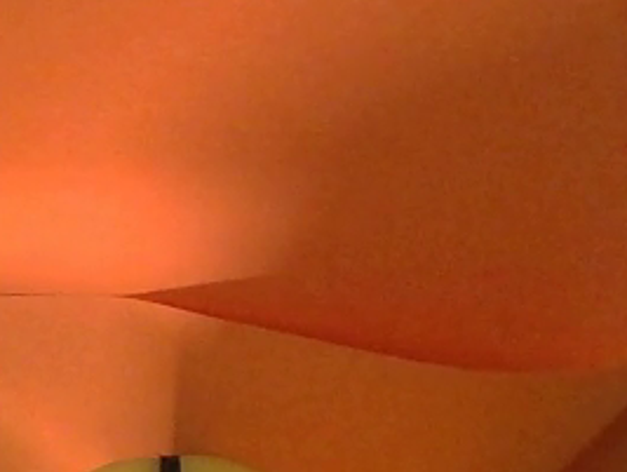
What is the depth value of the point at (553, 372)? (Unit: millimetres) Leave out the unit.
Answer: 73
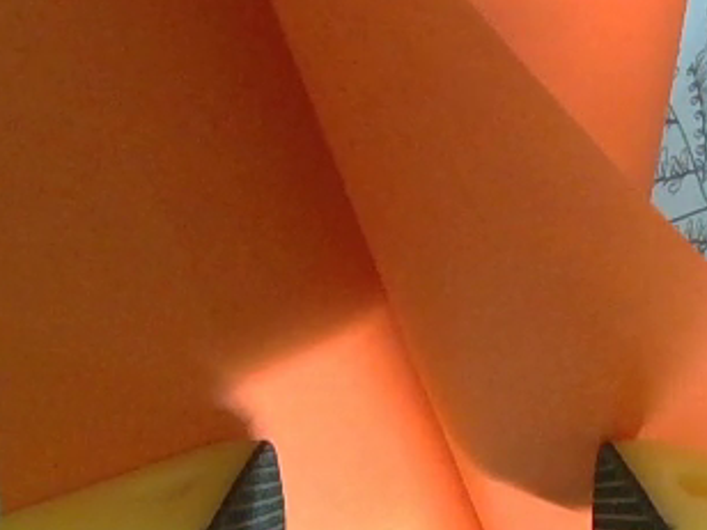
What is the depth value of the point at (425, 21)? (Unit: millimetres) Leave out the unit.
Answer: 75
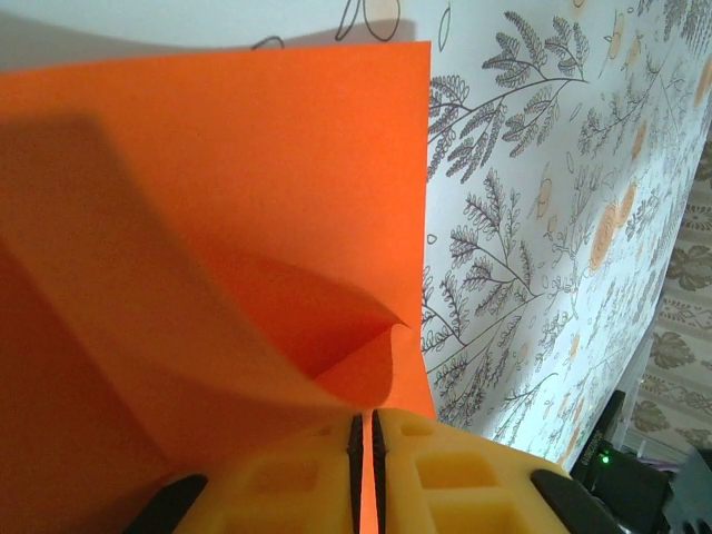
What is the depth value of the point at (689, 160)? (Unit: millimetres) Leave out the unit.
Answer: 405
